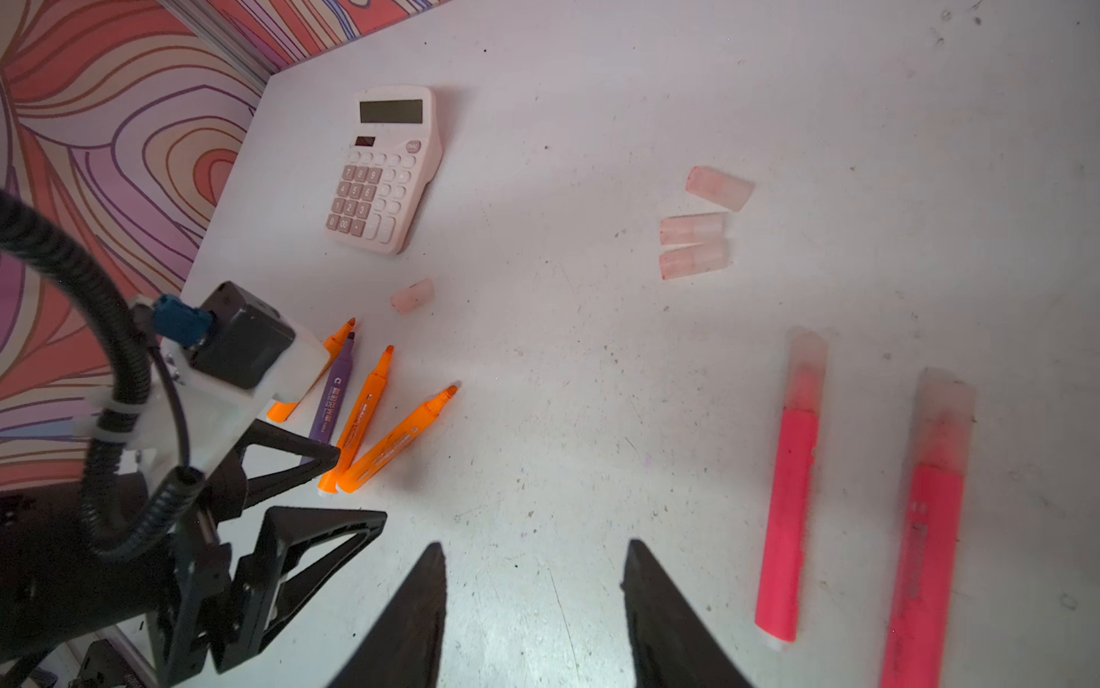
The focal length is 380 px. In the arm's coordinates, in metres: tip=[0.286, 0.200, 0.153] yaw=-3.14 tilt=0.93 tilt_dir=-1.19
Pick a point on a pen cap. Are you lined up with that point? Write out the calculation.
Pen cap: at (689, 261)
Spot straight below the gripper: (635, 528)
Offset right in the image ~ 0.049 m
Offset up in the image ~ 0.139 m
Image right, in the arm's axes = (cos(yaw), sin(yaw)) = (cos(-3.14), sin(-3.14)) = (-1.000, -0.002)
Image up, in the arm's axes = (-sin(yaw), cos(yaw)) = (0.002, -1.000)
Move = offset right * image right + offset up * image up = 0.049 * (-1.000, -0.002) + 0.139 * (0.002, -1.000) = (-0.049, -0.139) m
New position = tip + move = (0.286, 0.200) + (-0.049, -0.139) = (0.237, 0.061) m
Distance to move = sqrt((-0.049)**2 + (-0.139)**2) = 0.147 m
Lined up (within 0.02 m)? 0.147 >= 0.02, so no
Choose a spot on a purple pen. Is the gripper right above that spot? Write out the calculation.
Purple pen: at (341, 366)
Spot straight below the gripper: (635, 528)
Offset right in the image ~ -0.242 m
Offset up in the image ~ 0.119 m
Image right, in the arm's axes = (cos(yaw), sin(yaw)) = (cos(-3.14), sin(-3.14)) = (-1.000, -0.002)
Image up, in the arm's axes = (-sin(yaw), cos(yaw)) = (0.002, -1.000)
Move = offset right * image right + offset up * image up = -0.242 * (-1.000, -0.002) + 0.119 * (0.002, -1.000) = (0.242, -0.119) m
New position = tip + move = (0.286, 0.200) + (0.242, -0.119) = (0.528, 0.081) m
Distance to move = sqrt(0.242**2 + (-0.119)**2) = 0.270 m
Lined up (within 0.02 m)? 0.270 >= 0.02, so no
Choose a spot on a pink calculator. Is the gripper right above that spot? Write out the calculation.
Pink calculator: at (395, 149)
Spot straight below the gripper: (635, 528)
Offset right in the image ~ -0.188 m
Offset up in the image ~ 0.310 m
Image right, in the arm's axes = (cos(yaw), sin(yaw)) = (cos(-3.14), sin(-3.14)) = (-1.000, -0.002)
Image up, in the arm's axes = (-sin(yaw), cos(yaw)) = (0.002, -1.000)
Move = offset right * image right + offset up * image up = -0.188 * (-1.000, -0.002) + 0.310 * (0.002, -1.000) = (0.189, -0.310) m
New position = tip + move = (0.286, 0.200) + (0.189, -0.310) = (0.475, -0.110) m
Distance to move = sqrt(0.189**2 + (-0.310)**2) = 0.363 m
Lined up (within 0.02 m)? 0.363 >= 0.02, so no
